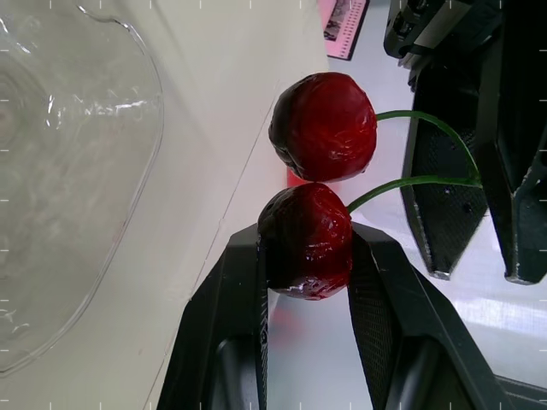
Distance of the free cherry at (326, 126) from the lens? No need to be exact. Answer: 3 inches
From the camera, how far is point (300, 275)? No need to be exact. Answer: 3 inches
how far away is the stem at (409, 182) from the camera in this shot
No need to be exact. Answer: 4 inches
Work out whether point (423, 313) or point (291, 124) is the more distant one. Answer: Point (291, 124)
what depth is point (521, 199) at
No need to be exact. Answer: 3 inches
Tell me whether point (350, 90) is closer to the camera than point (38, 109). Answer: Yes
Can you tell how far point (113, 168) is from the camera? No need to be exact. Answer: 9 inches
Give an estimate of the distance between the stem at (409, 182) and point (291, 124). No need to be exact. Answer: 2 inches
